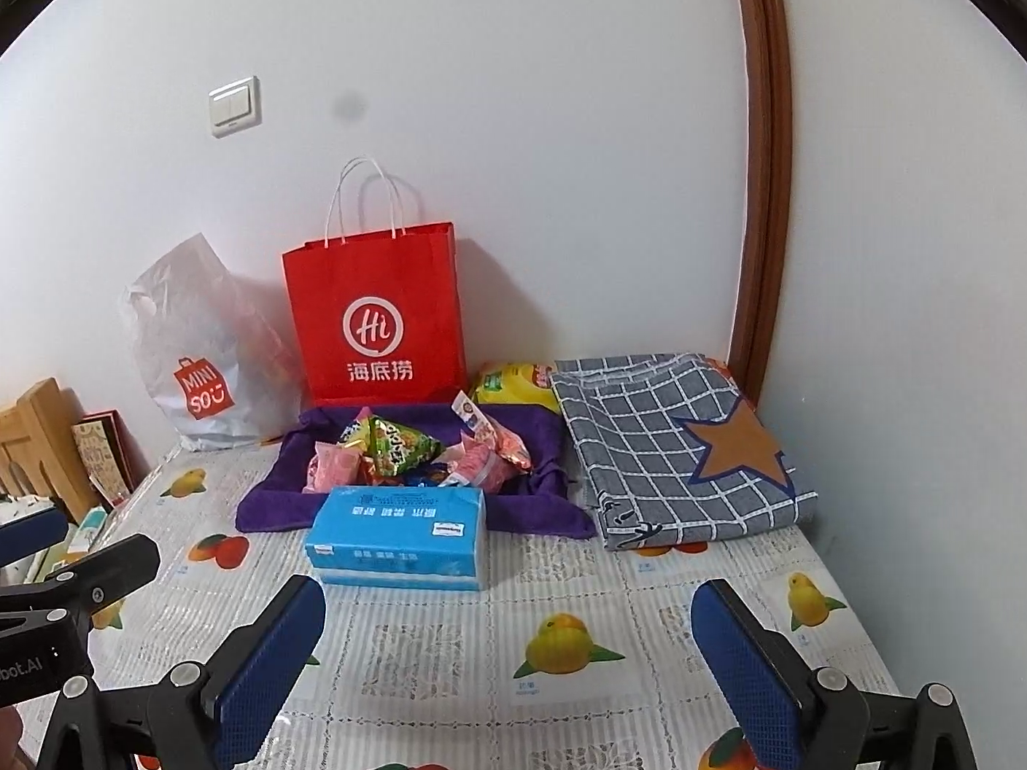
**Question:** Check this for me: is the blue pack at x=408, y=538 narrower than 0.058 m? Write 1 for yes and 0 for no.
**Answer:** 0

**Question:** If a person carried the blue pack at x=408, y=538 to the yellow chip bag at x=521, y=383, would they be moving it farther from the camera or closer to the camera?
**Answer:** Farther.

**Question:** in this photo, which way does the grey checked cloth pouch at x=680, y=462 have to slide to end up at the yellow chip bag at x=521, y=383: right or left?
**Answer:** Left.

